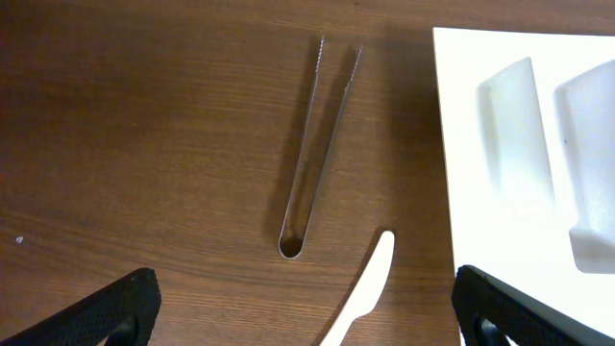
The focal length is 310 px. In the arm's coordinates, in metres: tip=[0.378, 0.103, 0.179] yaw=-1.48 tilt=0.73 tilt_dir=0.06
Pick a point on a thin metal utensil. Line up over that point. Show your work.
Thin metal utensil: pixel (293, 249)
Going straight down, the gripper lands at: (301, 269)
Offset right in the image ≈ -0.008 m
Offset up in the image ≈ 0.017 m
Image right, in the arm's axes = (cos(yaw), sin(yaw)) = (cos(-1.48), sin(-1.48)) = (0.091, -0.996)
Image up, in the arm's axes = (-sin(yaw), cos(yaw)) = (0.996, 0.091)
Move = offset right * image right + offset up * image up = -0.008 * (0.091, -0.996) + 0.017 * (0.996, 0.091) = (0.016, 0.010) m
Goal = tip + move = (0.378, 0.103) + (0.016, 0.010) = (0.394, 0.113) m
Distance to move = sqrt(0.016^2 + 0.010^2) = 0.019 m
Already lined up (within 0.02 m)? 0.019 < 0.02, so yes
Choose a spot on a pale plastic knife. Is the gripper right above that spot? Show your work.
Pale plastic knife: pixel (359, 306)
Going straight down, the gripper lands at: (301, 269)
Offset right in the image ≈ 0.051 m
Offset up in the image ≈ -0.031 m
Image right, in the arm's axes = (cos(yaw), sin(yaw)) = (cos(-1.48), sin(-1.48)) = (0.091, -0.996)
Image up, in the arm's axes = (-sin(yaw), cos(yaw)) = (0.996, 0.091)
Move = offset right * image right + offset up * image up = 0.051 * (0.091, -0.996) + (-0.031) * (0.996, 0.091) = (-0.026, -0.054) m
Goal = tip + move = (0.378, 0.103) + (-0.026, -0.054) = (0.352, 0.049) m
Distance to move = sqrt((-0.026)^2 + (-0.054)^2) = 0.060 m
Lined up (within 0.02 m)? 0.060 >= 0.02, so no
